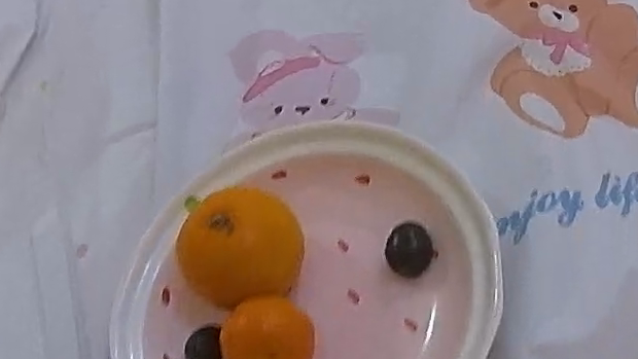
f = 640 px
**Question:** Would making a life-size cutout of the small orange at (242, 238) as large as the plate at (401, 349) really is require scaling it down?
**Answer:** no

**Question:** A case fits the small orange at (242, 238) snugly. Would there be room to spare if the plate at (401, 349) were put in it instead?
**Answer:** no

